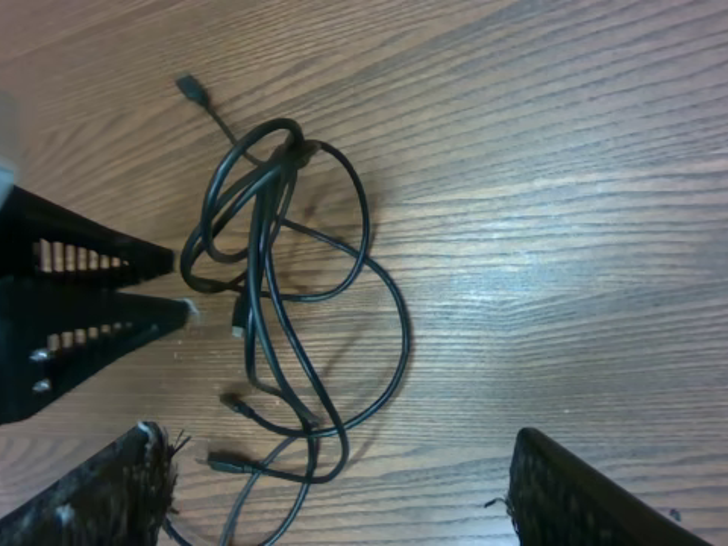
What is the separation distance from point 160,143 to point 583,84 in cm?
32.5

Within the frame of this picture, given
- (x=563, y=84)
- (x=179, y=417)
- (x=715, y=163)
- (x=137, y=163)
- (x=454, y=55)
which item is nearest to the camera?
(x=715, y=163)

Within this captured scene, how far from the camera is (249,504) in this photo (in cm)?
36.5

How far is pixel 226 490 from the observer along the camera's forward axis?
0.373 m

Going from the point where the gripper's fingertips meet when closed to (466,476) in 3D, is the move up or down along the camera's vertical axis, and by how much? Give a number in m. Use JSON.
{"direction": "down", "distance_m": 0.096}

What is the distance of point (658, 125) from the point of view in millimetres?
289

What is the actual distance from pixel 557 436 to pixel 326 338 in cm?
16.1

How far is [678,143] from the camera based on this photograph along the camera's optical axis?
285 mm

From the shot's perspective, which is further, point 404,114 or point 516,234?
point 404,114

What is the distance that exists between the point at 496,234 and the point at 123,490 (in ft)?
0.917

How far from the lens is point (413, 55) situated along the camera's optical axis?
34.0 centimetres

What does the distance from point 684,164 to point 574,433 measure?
168mm

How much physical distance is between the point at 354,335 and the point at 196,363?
13.6 centimetres

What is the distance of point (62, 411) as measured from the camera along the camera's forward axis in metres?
0.432

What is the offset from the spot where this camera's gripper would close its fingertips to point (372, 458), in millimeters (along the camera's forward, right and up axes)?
(241, 9, -92)

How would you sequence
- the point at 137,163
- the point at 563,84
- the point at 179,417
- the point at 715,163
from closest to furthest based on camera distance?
the point at 715,163 < the point at 563,84 < the point at 179,417 < the point at 137,163

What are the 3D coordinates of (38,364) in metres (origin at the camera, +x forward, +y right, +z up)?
(0.192, -0.130, -0.037)

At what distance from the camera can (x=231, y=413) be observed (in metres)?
0.374

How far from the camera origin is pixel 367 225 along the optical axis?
0.339 metres

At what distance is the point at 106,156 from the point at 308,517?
0.346 metres

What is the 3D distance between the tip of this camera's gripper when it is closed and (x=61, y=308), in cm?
14.4

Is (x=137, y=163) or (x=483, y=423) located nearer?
(x=483, y=423)

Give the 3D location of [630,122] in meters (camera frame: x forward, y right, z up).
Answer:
(0.294, 0.158, 0.089)

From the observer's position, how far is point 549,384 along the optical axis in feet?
0.991

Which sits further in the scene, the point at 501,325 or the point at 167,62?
the point at 167,62

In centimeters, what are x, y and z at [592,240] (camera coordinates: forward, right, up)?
(29.8, 13.7, 2.0)

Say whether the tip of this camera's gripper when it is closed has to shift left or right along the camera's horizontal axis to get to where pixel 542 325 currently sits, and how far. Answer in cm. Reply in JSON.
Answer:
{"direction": "right", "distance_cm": 11.2}
